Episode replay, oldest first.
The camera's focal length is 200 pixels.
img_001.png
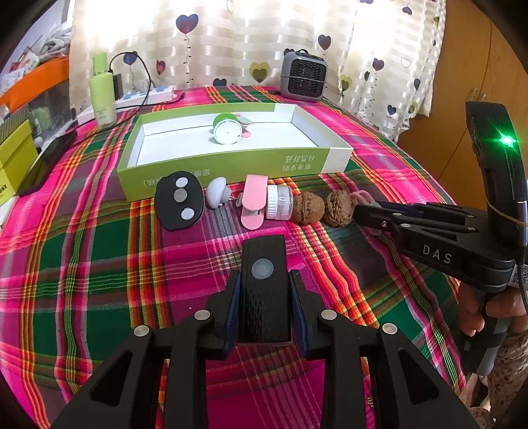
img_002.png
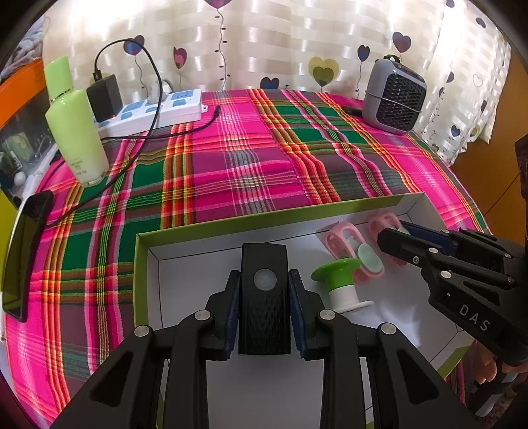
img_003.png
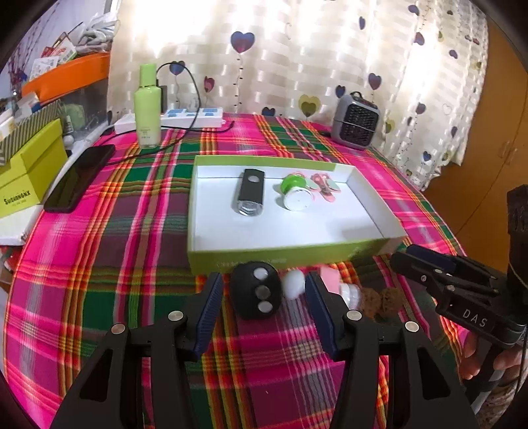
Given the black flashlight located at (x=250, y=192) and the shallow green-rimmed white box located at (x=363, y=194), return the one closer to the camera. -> The black flashlight
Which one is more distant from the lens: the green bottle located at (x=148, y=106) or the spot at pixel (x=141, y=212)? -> The green bottle located at (x=148, y=106)
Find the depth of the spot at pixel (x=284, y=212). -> 239 mm
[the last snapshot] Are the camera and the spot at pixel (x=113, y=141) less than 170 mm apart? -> No
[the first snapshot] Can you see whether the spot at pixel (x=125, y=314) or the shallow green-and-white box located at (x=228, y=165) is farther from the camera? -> The shallow green-and-white box located at (x=228, y=165)
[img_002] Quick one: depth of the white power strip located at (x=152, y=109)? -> 217 mm
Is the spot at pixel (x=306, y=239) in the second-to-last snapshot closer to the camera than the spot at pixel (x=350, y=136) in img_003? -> Yes
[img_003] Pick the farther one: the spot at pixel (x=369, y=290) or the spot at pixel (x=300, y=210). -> The spot at pixel (x=300, y=210)
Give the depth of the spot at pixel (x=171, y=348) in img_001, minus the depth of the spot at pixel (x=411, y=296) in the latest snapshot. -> -120 mm
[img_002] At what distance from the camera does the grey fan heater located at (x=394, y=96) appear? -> 227 mm
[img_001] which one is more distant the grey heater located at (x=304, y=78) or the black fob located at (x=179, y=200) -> The grey heater
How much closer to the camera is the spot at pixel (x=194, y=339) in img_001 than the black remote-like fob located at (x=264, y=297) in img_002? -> 40 mm
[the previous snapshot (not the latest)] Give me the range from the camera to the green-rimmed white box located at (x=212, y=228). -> 115 mm
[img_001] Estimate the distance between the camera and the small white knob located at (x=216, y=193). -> 149 mm
